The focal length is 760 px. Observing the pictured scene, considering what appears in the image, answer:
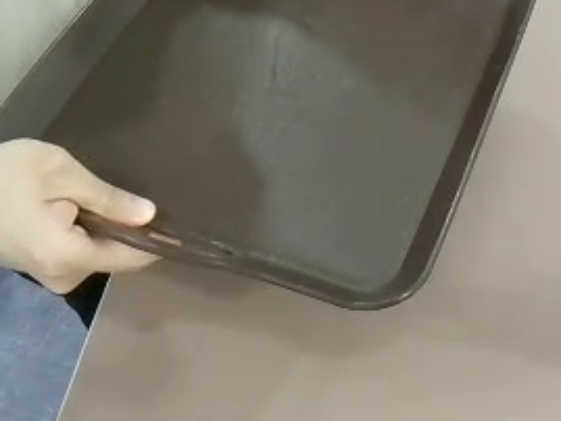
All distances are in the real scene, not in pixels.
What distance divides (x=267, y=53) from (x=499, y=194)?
245 mm

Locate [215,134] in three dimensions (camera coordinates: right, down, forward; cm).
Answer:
(-4.2, -4.9, 48.0)

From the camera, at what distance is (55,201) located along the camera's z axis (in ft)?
1.312

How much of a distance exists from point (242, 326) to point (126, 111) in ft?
0.645

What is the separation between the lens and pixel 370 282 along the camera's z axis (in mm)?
409

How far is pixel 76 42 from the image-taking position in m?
0.508

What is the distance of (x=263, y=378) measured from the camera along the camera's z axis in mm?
570

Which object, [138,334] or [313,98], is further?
[138,334]

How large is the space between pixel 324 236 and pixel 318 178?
4.1 cm

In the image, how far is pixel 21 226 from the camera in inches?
15.47

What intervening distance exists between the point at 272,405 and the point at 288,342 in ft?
0.169

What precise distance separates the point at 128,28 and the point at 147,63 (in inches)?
1.73

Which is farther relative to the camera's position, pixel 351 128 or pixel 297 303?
pixel 297 303

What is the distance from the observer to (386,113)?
0.472m

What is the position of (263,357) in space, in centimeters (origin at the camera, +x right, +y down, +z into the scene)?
(-1.4, 11.4, 57.8)

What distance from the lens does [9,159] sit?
0.404 meters

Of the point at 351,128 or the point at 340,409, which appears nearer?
the point at 351,128

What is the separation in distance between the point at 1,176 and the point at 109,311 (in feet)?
0.753

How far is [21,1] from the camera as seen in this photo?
1.676ft

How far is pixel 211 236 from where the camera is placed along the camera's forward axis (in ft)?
1.437

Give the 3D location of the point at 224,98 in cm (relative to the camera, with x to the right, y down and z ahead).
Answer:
(-3.8, -7.4, 49.4)
